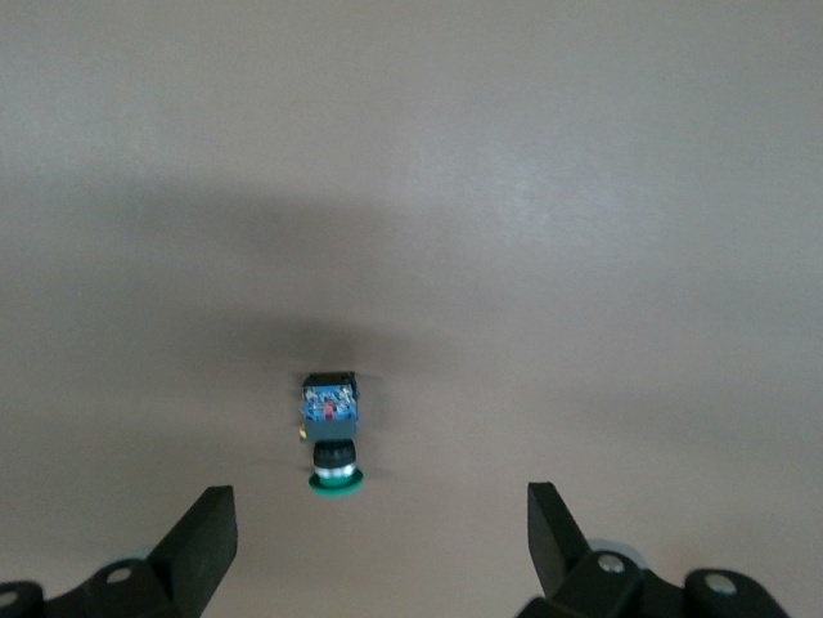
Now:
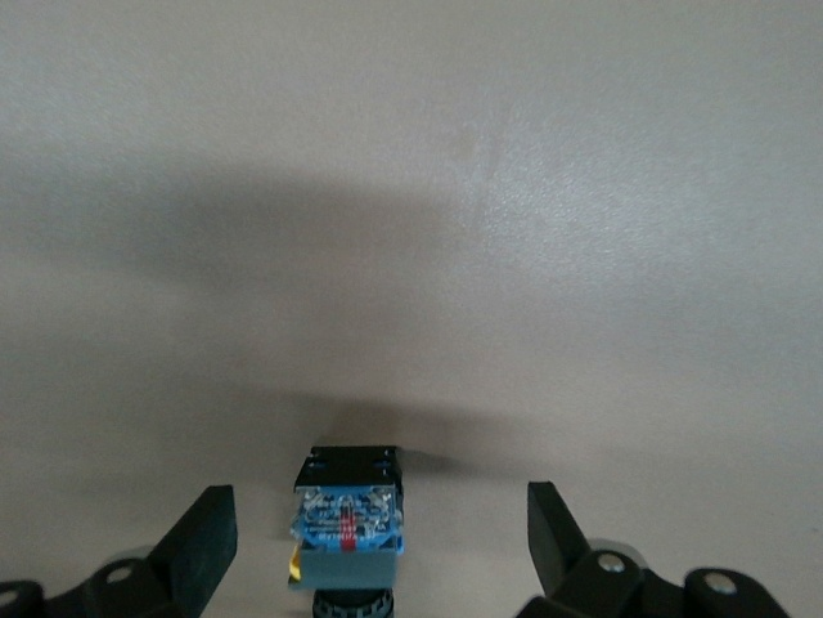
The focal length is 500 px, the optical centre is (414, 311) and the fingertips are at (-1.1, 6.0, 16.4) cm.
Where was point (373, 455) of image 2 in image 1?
[342, 374]
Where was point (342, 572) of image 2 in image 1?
[327, 431]
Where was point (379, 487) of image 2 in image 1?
[344, 386]
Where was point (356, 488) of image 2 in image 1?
[332, 387]
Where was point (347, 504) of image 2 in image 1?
[327, 395]
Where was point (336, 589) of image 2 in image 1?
[325, 440]
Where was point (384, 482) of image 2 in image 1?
[345, 381]
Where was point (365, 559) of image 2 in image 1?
[338, 424]
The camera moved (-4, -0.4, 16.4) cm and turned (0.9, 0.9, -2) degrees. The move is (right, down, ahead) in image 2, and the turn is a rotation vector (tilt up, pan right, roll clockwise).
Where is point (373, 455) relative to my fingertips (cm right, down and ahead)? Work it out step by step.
Match in image 1: (342, 374)
Lens distortion: small
With the camera's turn undone = (342, 374) rotated by (-0.9, -0.9, 2) degrees = (332, 379)
Parallax in y = 379 - 455 = -76 px
Pixels from centre = 379 - 311 = 68 px
Depth = (focal length · move down - pixels from centre · move ahead) / parallax = (500 · (-0.4) - 68 · 16.4) / (-76) = (-200 - 1115.2) / (-76) = -1315.2 / (-76) = 17.3 cm
Right of the camera = (x - centre x) · depth / focal length = (373 - 414) · 17.3 / 500 = -1.4 cm
Down from the camera = (y - centre y) · depth / focal length = (455 - 311) · 17.3 / 500 = 5.0 cm
From the fingertips = (right, down, depth) - fingertips = (-1.4, 5.0, 17.3) - (-1.1, 6.0, 16.4) = (-0.3, -1.0, 0.9) cm
Would closing now pinch that exact spot? maybe
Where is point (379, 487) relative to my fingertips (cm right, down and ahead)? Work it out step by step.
Match in image 1: (344, 386)
Lens distortion: small
With the camera's turn undone = (344, 386) rotated by (-0.9, -0.9, 2) degrees = (333, 392)
Parallax in y = 392 - 487 = -95 px
Pixels from centre = 392 - 311 = 81 px
Depth = (focal length · move down - pixels from centre · move ahead) / parallax = (500 · (-0.4) - 81 · 16.4) / (-95) = (-200 - 1328.4) / (-95) = -1528.4 / (-95) = 16.1 cm
Right of the camera = (x - centre x) · depth / focal length = (379 - 414) · 16.1 / 500 = -1.1 cm
Down from the camera = (y - centre y) · depth / focal length = (487 - 311) · 16.1 / 500 = 5.7 cm
From the fingertips = (right, down, depth) - fingertips = (-1.1, 5.7, 16.1) - (-1.1, 6.0, 16.4) = (0.0, -0.3, -0.3) cm
Would closing now pinch that exact spot? yes
